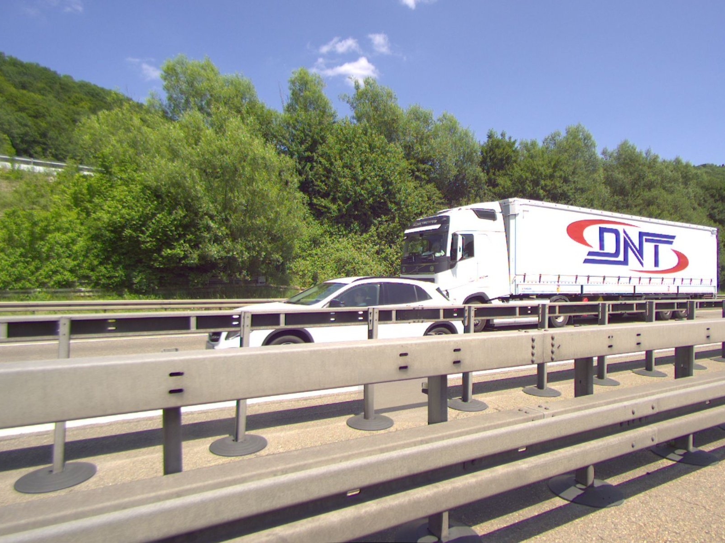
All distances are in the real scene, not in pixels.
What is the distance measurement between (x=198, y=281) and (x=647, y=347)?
20.6 metres

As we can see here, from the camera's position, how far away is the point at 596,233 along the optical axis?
16.1 m

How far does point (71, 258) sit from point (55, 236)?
1043 mm

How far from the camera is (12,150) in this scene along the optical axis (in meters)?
28.1

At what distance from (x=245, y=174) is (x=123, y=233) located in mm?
5617

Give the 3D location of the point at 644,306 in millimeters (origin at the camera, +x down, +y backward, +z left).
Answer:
(557, -7251, -4721)

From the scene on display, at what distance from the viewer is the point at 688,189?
49.8m

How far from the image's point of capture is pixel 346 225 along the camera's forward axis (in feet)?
97.0

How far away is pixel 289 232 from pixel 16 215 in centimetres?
1196

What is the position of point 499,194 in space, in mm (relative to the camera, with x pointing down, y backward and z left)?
(-6504, -38552, -12020)

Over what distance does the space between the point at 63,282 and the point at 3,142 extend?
47.2ft

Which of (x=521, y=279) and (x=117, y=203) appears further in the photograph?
(x=117, y=203)

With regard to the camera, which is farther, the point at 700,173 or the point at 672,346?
the point at 700,173

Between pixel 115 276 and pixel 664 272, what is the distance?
23.6 metres

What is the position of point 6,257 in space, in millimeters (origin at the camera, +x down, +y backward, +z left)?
(-525, -18425, 14137)

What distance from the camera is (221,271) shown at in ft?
70.1

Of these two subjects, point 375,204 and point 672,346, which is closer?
point 672,346

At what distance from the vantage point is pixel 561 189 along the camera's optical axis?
33682 millimetres

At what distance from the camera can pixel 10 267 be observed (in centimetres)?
1833

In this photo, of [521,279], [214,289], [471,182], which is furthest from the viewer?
[471,182]

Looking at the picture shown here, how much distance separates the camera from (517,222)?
46.7 ft

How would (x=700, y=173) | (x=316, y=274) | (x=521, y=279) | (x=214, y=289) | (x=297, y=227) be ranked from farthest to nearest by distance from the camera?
(x=700, y=173) > (x=316, y=274) > (x=297, y=227) > (x=214, y=289) > (x=521, y=279)

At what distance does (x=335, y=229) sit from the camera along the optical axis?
29262mm
